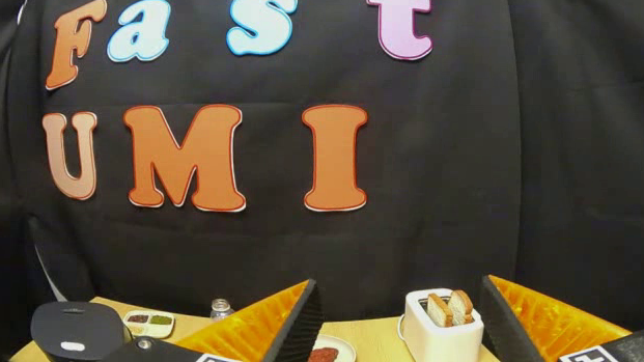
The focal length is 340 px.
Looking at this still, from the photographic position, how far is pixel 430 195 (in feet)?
2.821

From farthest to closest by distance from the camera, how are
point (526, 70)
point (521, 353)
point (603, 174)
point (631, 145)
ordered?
point (526, 70)
point (603, 174)
point (631, 145)
point (521, 353)

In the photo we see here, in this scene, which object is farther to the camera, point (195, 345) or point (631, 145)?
point (631, 145)

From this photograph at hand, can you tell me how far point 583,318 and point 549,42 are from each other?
93.9cm

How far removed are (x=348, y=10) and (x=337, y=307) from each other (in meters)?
0.952

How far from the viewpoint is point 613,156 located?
21.10 inches

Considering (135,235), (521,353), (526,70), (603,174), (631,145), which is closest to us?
(521,353)

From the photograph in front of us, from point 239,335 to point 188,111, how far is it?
844 millimetres

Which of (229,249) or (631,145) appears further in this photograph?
(229,249)

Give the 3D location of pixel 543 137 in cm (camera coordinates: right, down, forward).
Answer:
(59.8, -12.1, 75.0)

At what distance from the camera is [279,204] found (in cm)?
87.2

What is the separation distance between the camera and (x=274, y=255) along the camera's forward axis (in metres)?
0.894

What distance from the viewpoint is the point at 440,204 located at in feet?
2.830

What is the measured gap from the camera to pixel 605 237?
0.561 meters

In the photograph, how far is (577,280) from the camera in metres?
0.633

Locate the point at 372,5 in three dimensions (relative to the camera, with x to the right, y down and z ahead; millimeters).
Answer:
(120, -545, 792)

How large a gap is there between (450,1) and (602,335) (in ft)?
3.318

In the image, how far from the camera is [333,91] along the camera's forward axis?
825mm

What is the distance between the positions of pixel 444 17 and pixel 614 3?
492 millimetres

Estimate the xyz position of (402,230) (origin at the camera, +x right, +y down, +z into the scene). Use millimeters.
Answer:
(214, 157, 878)

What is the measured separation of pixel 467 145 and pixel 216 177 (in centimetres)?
68.5

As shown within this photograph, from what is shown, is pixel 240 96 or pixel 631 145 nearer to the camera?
pixel 631 145

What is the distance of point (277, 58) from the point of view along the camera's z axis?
81.6 centimetres
